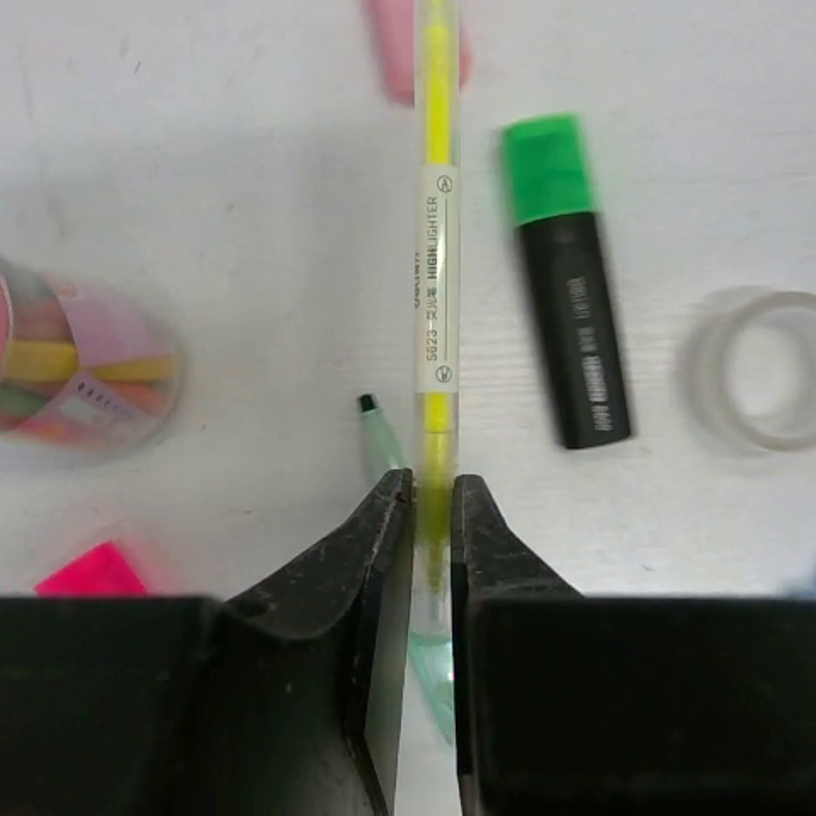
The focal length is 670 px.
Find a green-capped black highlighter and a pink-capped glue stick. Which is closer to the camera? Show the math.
Green-capped black highlighter: pixel (570, 274), depth ~ 20.8 cm
Pink-capped glue stick: pixel (48, 349), depth ~ 13.8 cm
Depths: 13.8 < 20.8
Answer: pink-capped glue stick
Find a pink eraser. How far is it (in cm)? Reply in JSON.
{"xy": [391, 38], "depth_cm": 21.3}
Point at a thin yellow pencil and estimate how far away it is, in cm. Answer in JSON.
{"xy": [434, 223], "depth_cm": 13.4}
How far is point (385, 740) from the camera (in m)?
0.10
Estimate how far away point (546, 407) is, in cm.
22.1
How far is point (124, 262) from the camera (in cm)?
21.5
